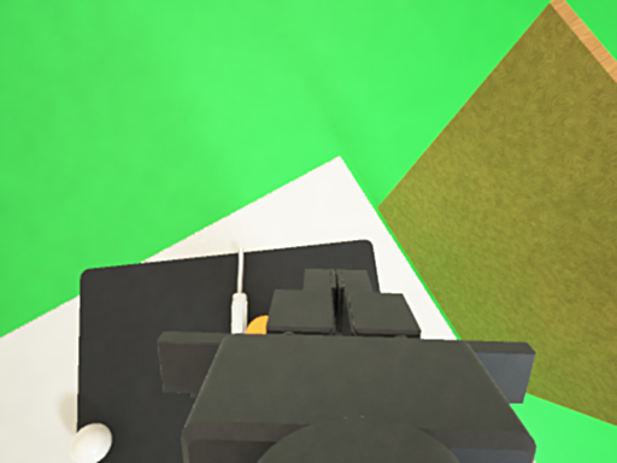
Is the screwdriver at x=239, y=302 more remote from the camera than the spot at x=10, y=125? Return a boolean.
false
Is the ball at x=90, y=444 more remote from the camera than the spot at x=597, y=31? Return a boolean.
false
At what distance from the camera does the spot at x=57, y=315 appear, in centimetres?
The depth is 44.0 cm.
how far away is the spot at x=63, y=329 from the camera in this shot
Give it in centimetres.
I'd estimate 43.7 cm.
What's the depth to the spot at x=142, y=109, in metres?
That's 1.382 m.
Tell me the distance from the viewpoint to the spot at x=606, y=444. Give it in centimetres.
It's roughly 119.2 cm from the lens.
